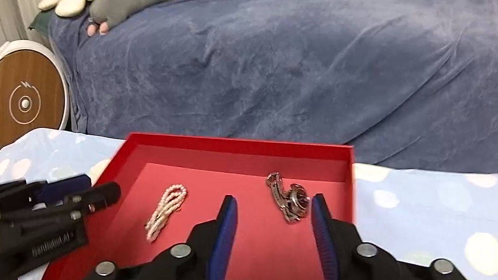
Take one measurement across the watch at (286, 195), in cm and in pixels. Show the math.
True size ≈ 2.9 cm
Opposite edges: (275, 202), (302, 186)
Size in pixels = √((302 - 275)² + (202 - 186)²) = 31 px
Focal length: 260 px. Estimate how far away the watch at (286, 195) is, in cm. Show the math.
Depth = focal length × true size / size in pixels = 260 × 2.9 / 31 = 24.3 cm
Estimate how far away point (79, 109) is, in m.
0.976
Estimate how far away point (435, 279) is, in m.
0.058
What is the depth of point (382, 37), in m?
0.581
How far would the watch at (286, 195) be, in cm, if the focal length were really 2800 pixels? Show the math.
Depth = focal length × true size / size in pixels = 2800 × 2.9 / 31 = 261.9 cm
